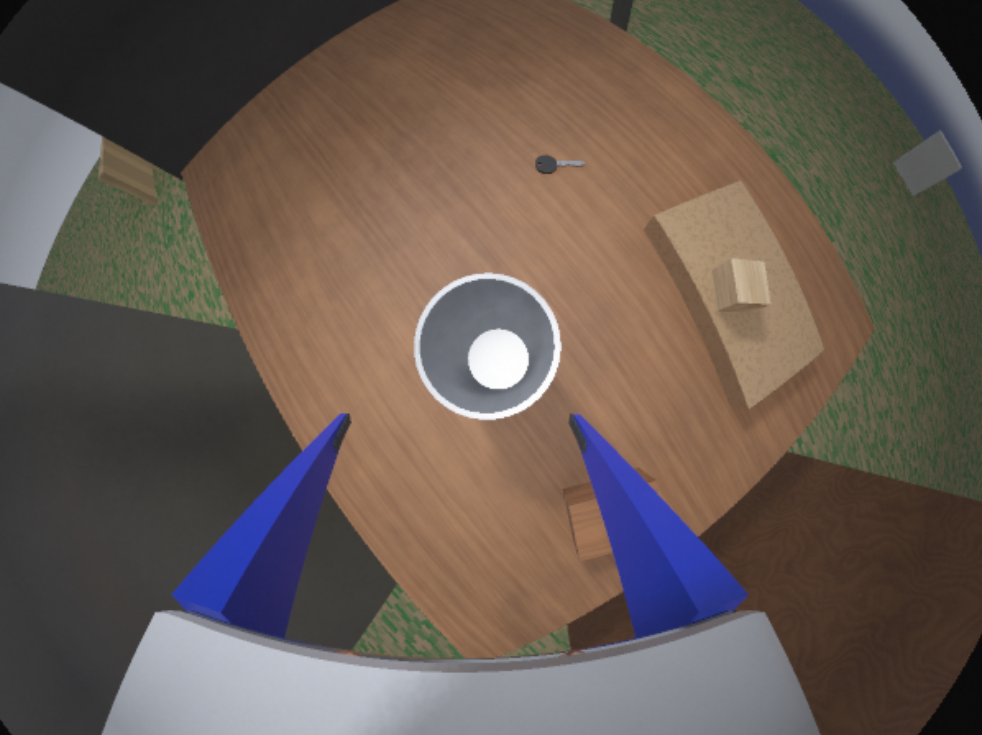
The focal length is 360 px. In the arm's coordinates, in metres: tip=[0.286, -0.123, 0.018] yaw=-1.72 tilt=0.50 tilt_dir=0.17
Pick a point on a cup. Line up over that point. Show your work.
Cup: at (486, 346)
Spot straight below the gripper: (473, 411)
Offset right in the image ≈ -0.003 m
Offset up in the image ≈ 0.044 m
Image right, in the arm's axes = (cos(yaw), sin(yaw)) = (cos(-1.72), sin(-1.72)) = (-0.149, -0.989)
Image up, in the arm's axes = (-sin(yaw), cos(yaw)) = (0.989, -0.149)
Move = offset right × image right + offset up × image up = -0.003 × (-0.149, -0.989) + 0.044 × (0.989, -0.149) = (0.044, -0.004) m
New position = tip + move = (0.286, -0.123) + (0.044, -0.004) = (0.330, -0.127) m
Length of the move = √(0.044² + (-0.004)²) = 0.044 m
Already lined up (within 0.02 m)? 0.044 ≥ 0.02, so no
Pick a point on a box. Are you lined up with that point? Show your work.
Box: at (738, 337)
Spot straight below the gripper: (473, 411)
Offset right in the image ≈ 0.203 m
Offset up in the image ≈ 0.052 m
Image right, in the arm's axes = (cos(yaw), sin(yaw)) = (cos(-1.72), sin(-1.72)) = (-0.149, -0.989)
Image up, in the arm's axes = (-sin(yaw), cos(yaw)) = (0.989, -0.149)
Move = offset right × image right + offset up × image up = 0.203 × (-0.149, -0.989) + 0.052 × (0.989, -0.149) = (0.021, -0.209) m
New position = tip + move = (0.286, -0.123) + (0.021, -0.209) = (0.307, -0.332) m
Length of the move = √(0.021² + (-0.209)²) = 0.210 m
Lined up (within 0.02 m)? 0.210 ≥ 0.02, so no
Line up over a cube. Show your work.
Cube: at (741, 286)
Spot straight below the gripper: (473, 411)
Offset right in the image ≈ 0.187 m
Offset up in the image ≈ 0.084 m
Image right, in the arm's axes = (cos(yaw), sin(yaw)) = (cos(-1.72), sin(-1.72)) = (-0.149, -0.989)
Image up, in the arm's axes = (-sin(yaw), cos(yaw)) = (0.989, -0.149)
Move = offset right × image right + offset up × image up = 0.187 × (-0.149, -0.989) + 0.084 × (0.989, -0.149) = (0.055, -0.197) m
New position = tip + move = (0.286, -0.123) + (0.055, -0.197) = (0.341, -0.320) m
Length of the move = √(0.055² + (-0.197)²) = 0.205 m
Already lined up (within 0.02 m)? 0.205 ≥ 0.02, so no
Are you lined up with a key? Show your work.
Key: at (552, 164)
Spot straight below the gripper: (473, 411)
Offset right in the image ≈ 0.059 m
Offset up in the image ≈ 0.212 m
Image right, in the arm's axes = (cos(yaw), sin(yaw)) = (cos(-1.72), sin(-1.72)) = (-0.149, -0.989)
Image up, in the arm's axes = (-sin(yaw), cos(yaw)) = (0.989, -0.149)
Move = offset right × image right + offset up × image up = 0.059 × (-0.149, -0.989) + 0.212 × (0.989, -0.149) = (0.201, -0.090) m
New position = tip + move = (0.286, -0.123) + (0.201, -0.090) = (0.487, -0.213) m
Length of the move = √(0.201² + (-0.090)²) = 0.220 m
Lined up (within 0.02 m)? 0.220 ≥ 0.02, so no
